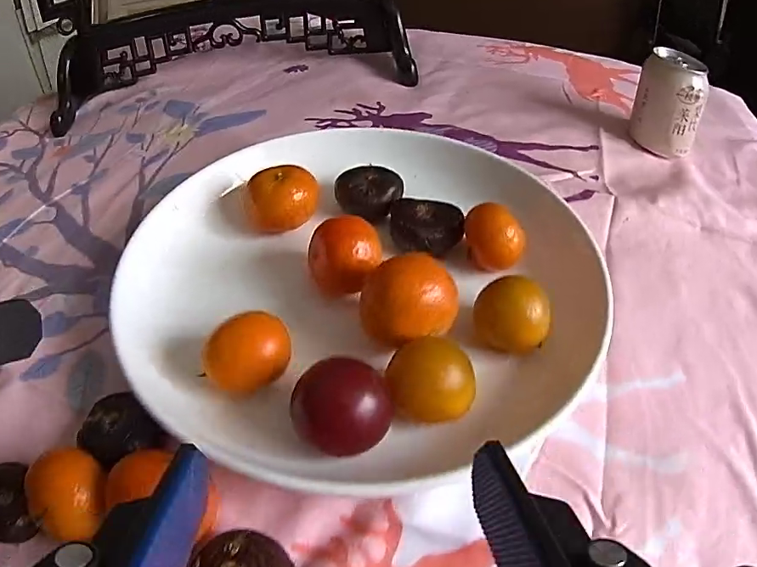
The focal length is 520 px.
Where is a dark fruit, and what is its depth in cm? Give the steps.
Location: (339, 403)
Endpoints: (290, 407), (392, 407)
Apparent size = 392 - 290 = 102 px
True size ≈ 3.9 cm
Distance = focal length × true size / apparent size = 520 × 3.9 / 102 = 19.9 cm
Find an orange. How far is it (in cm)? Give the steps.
Location: (409, 296)
Endpoints: (359, 311), (456, 285)
Apparent size = √((456 - 359)² + (311 - 285)²) = 100 px
True size ≈ 4.4 cm
Distance = focal length × true size / apparent size = 520 × 4.4 / 100 = 22.9 cm
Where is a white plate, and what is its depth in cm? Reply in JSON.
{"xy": [192, 266], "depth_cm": 29.2}
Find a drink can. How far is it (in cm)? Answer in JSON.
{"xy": [674, 85], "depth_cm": 33.9}
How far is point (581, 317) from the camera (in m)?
0.235
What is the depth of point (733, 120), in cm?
43.6
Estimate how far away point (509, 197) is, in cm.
30.6
